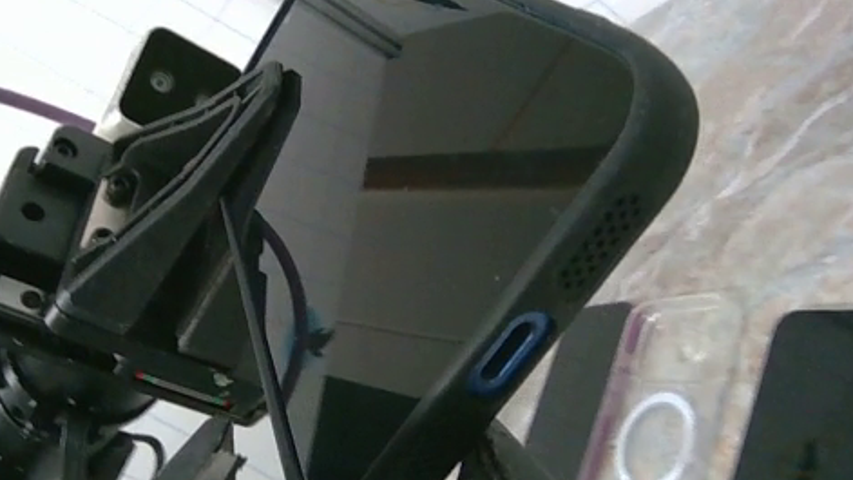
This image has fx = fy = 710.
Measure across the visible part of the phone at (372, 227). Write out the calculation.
True size: about 7.6 cm
Edge pixels: (261, 371), (549, 0)
Size in the image = sqrt((549 - 261)^2 + (371 - 0)^2) = 470 px
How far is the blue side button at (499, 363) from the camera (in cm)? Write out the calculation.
True size: about 1.2 cm
Edge pixels: (474, 394), (542, 314)
Size in the image = sqrt((542 - 474)^2 + (394 - 314)^2) = 105 px
Distance from the camera = focal length * true size / size in the image = 710 * 1.2 / 105 = 8.1 cm
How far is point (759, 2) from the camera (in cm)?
50.6
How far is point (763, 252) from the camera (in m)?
0.373
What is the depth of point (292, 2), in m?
0.204
